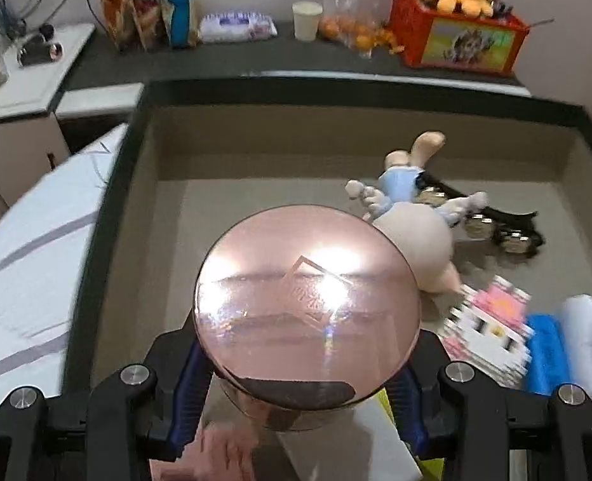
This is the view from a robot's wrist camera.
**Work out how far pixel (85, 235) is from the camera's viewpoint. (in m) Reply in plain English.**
From the lens, pixel (85, 235) is about 0.194 m away.

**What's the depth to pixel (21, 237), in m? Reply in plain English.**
Pixel (21, 237) is at a depth of 0.189 m.

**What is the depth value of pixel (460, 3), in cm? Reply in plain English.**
Seen from the camera, pixel (460, 3) lies at a depth of 74.7 cm.

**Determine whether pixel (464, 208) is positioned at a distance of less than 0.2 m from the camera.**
yes

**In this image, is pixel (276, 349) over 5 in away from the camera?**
no

